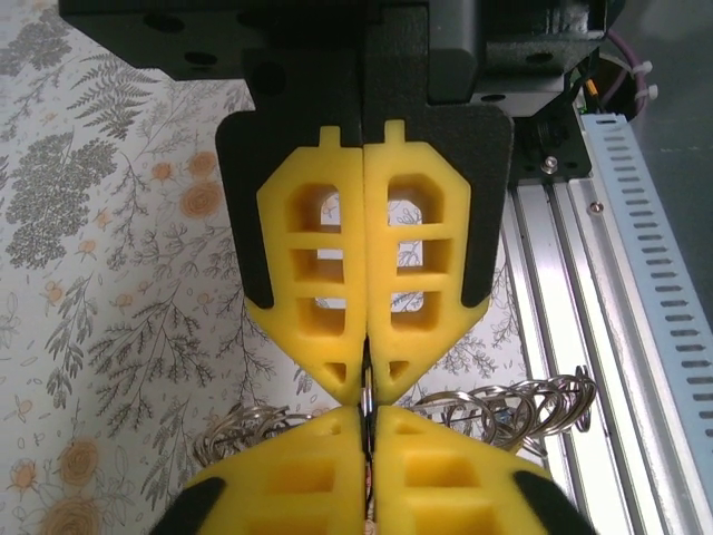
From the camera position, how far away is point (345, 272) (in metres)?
0.086

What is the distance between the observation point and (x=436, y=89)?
7.3 cm

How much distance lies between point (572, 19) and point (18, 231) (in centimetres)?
46.5

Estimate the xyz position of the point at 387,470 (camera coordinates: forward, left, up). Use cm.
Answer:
(6.5, -0.4, -3.0)

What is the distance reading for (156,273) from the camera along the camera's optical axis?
358mm

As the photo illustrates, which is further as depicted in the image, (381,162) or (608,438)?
(608,438)

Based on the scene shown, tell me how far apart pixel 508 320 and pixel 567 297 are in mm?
49

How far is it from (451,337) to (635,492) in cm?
25.8

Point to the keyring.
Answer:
(535, 404)

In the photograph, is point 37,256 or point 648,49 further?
point 648,49

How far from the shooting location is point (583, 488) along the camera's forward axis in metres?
0.267

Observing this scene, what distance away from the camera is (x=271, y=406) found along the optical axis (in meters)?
0.303

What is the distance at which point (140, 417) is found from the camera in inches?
12.15

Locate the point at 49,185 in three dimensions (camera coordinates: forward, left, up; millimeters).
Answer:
(411, 297, 79)

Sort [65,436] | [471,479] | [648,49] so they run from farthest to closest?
[648,49] > [65,436] > [471,479]

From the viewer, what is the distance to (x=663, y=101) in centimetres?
38.9

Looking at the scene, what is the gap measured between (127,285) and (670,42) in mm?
551

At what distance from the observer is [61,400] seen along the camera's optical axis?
319 millimetres
